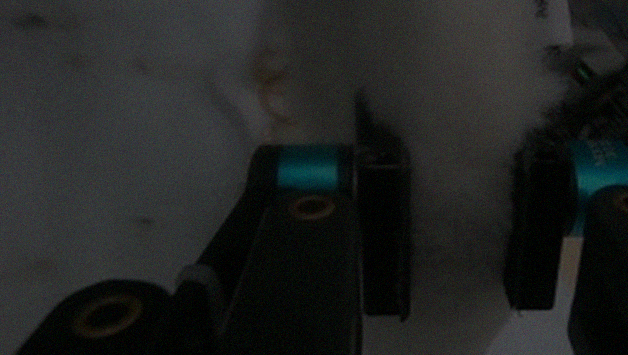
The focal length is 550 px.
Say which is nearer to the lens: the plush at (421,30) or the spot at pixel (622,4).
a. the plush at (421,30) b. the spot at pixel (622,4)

a. the plush at (421,30)

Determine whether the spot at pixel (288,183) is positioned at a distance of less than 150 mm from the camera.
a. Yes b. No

a. Yes

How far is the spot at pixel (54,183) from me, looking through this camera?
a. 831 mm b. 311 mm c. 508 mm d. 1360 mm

b. 311 mm

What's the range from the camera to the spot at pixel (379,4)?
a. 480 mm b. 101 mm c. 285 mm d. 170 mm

b. 101 mm

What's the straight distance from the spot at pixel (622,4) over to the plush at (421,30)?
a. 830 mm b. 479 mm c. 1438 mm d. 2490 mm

d. 2490 mm

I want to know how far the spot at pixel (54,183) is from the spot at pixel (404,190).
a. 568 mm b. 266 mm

b. 266 mm

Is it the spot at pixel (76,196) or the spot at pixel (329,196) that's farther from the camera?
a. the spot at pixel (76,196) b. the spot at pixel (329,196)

a. the spot at pixel (76,196)

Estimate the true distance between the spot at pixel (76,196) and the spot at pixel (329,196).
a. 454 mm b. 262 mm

b. 262 mm

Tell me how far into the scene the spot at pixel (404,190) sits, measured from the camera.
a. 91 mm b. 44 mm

a. 91 mm

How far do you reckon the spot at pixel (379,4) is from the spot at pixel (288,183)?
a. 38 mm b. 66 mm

a. 38 mm

